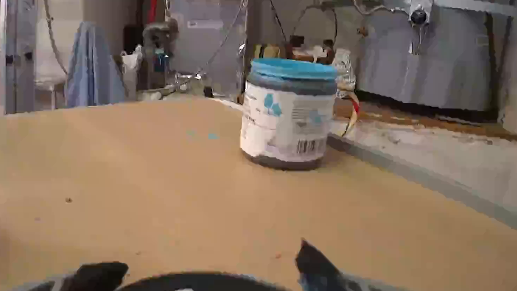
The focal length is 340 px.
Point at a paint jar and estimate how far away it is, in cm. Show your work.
Location: (290, 95)
Edge pixels: (244, 108), (331, 120)
Size in pixels = sqrt((331 - 244)^2 + (120 - 108)^2) = 88 px
Real size: about 6.8 cm
Depth = focal length * real size / size in pixels = 340 * 6.8 / 88 = 26.3 cm
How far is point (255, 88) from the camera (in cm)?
25.8
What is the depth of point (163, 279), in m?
0.112
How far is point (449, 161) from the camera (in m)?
1.224
